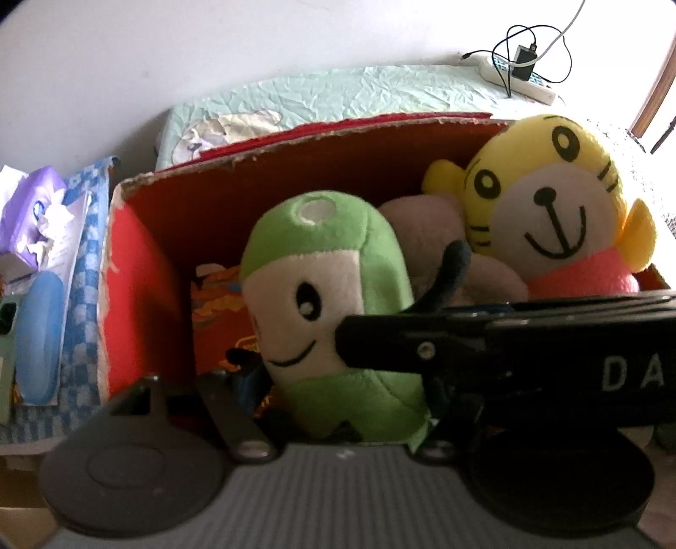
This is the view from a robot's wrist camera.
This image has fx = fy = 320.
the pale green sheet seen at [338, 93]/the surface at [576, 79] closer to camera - The pale green sheet seen at [338, 93].
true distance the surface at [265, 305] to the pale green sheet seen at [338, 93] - 42.3 centimetres.
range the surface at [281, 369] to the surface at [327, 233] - 5.2 centimetres.
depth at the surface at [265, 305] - 11.1 centimetres.
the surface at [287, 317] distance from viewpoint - 10.7 centimetres.
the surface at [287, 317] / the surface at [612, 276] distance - 16.7 centimetres.
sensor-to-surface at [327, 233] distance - 11.0 centimetres.
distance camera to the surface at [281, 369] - 10.9 centimetres.
